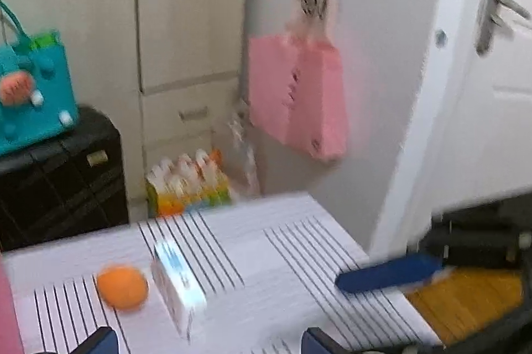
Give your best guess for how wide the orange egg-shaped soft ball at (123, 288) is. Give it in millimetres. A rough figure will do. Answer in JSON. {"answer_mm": 46}
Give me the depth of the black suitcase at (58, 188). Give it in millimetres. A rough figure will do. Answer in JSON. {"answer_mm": 898}
